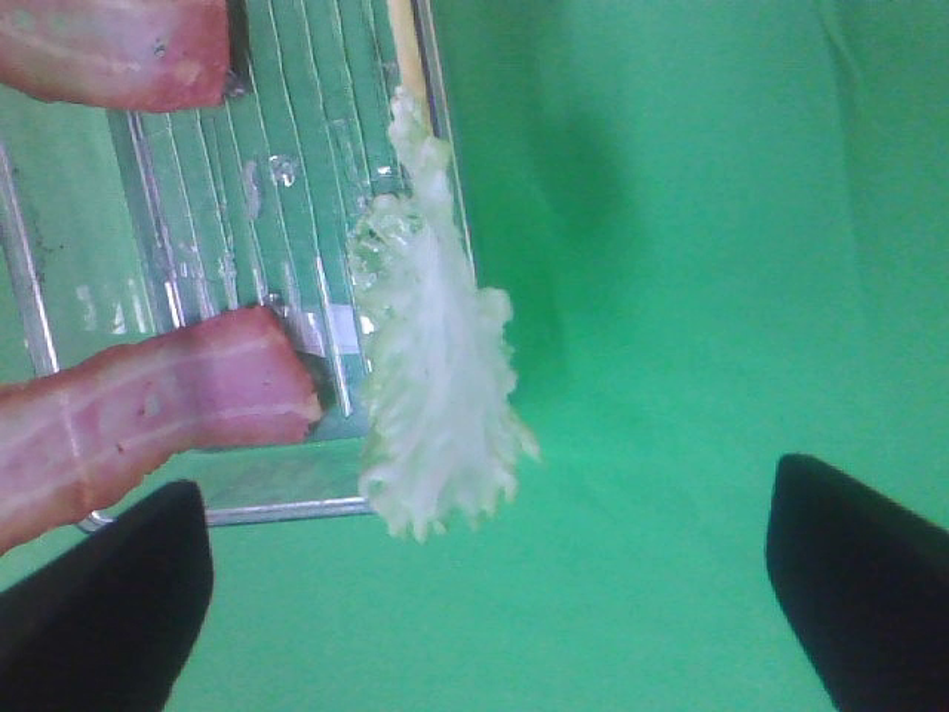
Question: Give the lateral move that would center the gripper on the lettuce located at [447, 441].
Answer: Left 0.2 inches.

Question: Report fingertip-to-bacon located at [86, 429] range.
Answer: 6.2 inches.

